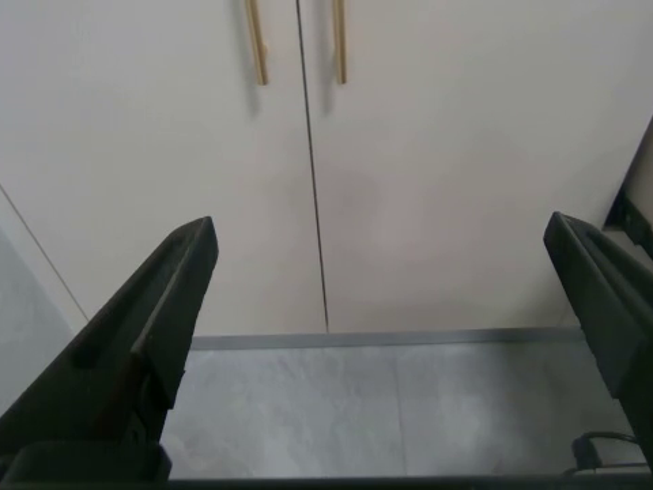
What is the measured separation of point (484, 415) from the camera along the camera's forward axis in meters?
0.744

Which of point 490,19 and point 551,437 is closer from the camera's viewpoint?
point 490,19

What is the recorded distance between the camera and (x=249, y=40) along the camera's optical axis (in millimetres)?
455

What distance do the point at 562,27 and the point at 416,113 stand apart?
0.167 meters

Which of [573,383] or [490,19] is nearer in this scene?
[490,19]

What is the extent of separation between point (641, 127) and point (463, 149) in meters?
0.213

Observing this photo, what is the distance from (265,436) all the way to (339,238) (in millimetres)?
369

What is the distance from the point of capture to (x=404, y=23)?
0.440m

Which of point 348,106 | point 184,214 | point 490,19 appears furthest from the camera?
point 184,214

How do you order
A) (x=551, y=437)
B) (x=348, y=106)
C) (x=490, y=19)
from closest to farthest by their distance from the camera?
1. (x=490, y=19)
2. (x=348, y=106)
3. (x=551, y=437)

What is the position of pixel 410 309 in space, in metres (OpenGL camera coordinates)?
(0.137, -0.108, -0.726)

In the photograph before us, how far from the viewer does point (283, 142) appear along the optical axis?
1.737 feet

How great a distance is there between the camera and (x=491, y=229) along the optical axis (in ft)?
2.001

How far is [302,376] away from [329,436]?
0.125 meters

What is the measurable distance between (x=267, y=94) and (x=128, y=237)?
0.296m

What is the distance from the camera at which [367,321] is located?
744 millimetres

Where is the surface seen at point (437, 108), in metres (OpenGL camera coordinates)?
(0.125, 0.154, -0.498)

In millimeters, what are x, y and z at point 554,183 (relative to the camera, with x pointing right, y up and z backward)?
(294, 80, -558)

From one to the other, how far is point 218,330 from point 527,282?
511 millimetres

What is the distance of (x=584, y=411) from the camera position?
73.9 centimetres

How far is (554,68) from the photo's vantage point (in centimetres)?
46.4

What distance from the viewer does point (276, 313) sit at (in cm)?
73.1
